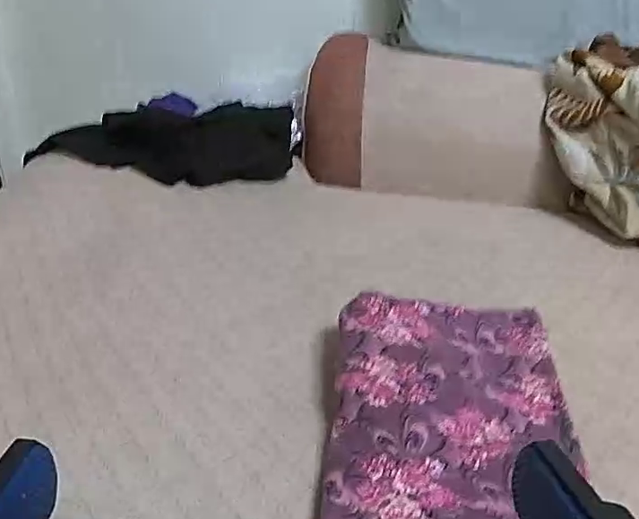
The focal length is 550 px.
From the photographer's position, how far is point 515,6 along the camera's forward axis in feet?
2.799

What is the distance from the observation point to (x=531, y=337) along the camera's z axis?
50.2cm

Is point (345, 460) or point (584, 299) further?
point (584, 299)

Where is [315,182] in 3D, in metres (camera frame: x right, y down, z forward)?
(-0.005, -0.124, 0.882)

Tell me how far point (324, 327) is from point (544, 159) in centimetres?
49.5

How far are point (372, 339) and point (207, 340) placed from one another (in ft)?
0.562

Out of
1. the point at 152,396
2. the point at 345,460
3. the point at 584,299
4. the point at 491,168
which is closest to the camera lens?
the point at 345,460

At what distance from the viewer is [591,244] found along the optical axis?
29.48 inches

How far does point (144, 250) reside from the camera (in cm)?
67.8

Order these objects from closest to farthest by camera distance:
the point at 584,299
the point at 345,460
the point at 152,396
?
the point at 345,460 < the point at 152,396 < the point at 584,299

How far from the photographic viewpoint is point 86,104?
114.0 cm

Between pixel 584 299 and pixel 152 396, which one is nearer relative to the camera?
pixel 152 396

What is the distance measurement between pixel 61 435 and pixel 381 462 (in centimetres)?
27.1

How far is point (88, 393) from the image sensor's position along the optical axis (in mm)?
466

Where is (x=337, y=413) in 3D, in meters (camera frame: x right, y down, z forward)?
(0.015, 0.123, 0.431)

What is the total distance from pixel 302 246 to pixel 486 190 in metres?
0.338

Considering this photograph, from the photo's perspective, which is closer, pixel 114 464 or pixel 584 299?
pixel 114 464

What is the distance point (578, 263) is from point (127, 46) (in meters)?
0.960

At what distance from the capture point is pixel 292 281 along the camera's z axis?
633 mm

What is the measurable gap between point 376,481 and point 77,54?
109.7 centimetres

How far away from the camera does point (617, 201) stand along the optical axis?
723mm

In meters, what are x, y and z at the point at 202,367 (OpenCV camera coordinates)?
(-0.110, 0.101, 0.505)

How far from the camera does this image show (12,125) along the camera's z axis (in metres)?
1.148
